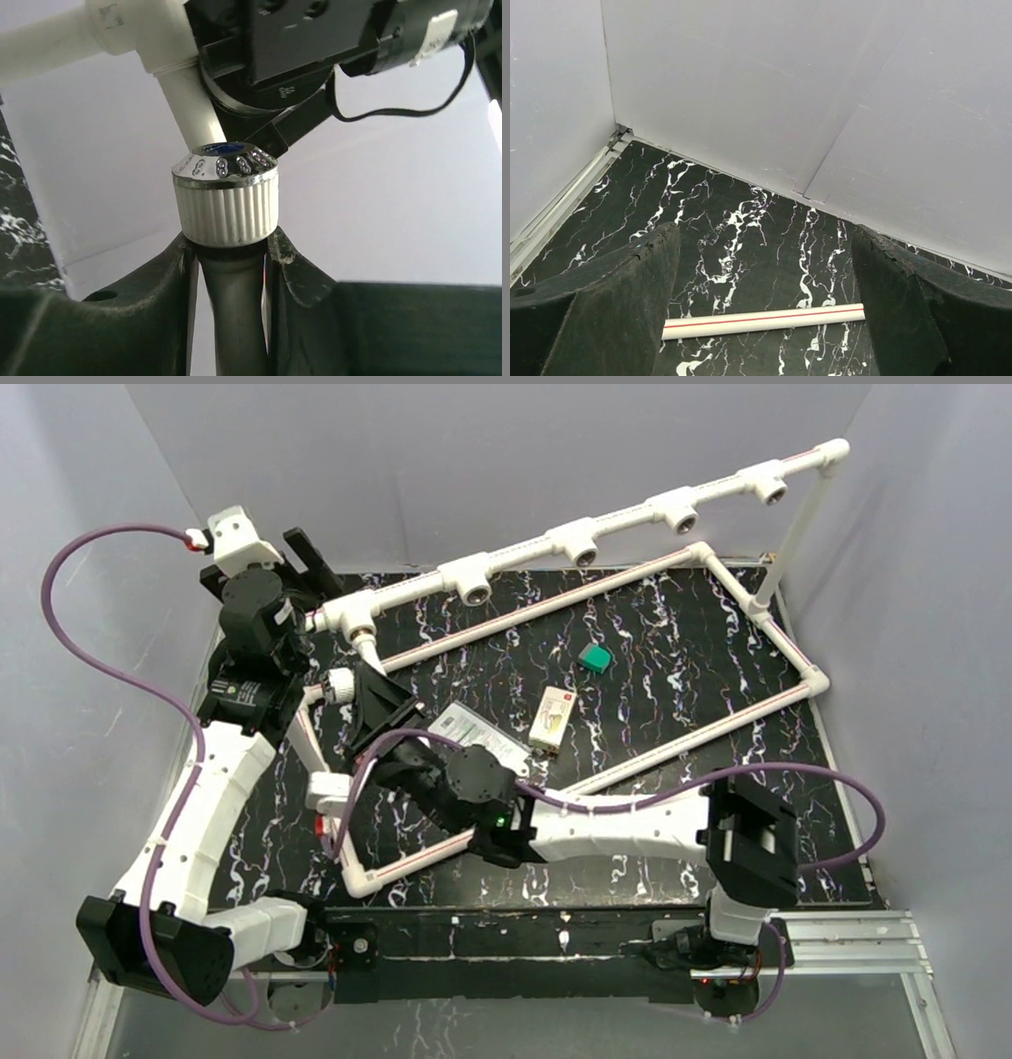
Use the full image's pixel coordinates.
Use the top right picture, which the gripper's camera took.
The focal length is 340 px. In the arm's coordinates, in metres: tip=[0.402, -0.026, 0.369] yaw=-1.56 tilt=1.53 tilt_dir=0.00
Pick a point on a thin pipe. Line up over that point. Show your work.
Thin pipe: at (757, 319)
Going straight down, the gripper lands at: (694, 373)
Gap right in the picture ≈ 0.077 m
Gap up in the picture ≈ 0.068 m
Picture right, in the arm's axes = (cos(yaw), sin(yaw)) = (cos(-1.56), sin(-1.56)) = (0.011, -1.000)
Picture up, in the arm's axes = (-sin(yaw), cos(yaw)) = (1.000, 0.011)
Move = gap right × picture right + gap up × picture up = 0.077 × (0.011, -1.000) + 0.068 × (1.000, 0.011) = (0.069, -0.076) m
Goal = tip + move = (0.402, -0.026) + (0.069, -0.076) = (0.471, -0.102) m
Length of the move = √(0.069² + (-0.076)²) = 0.103 m
Lined up already (within 0.02 m)? 0.103 ≥ 0.02, so no
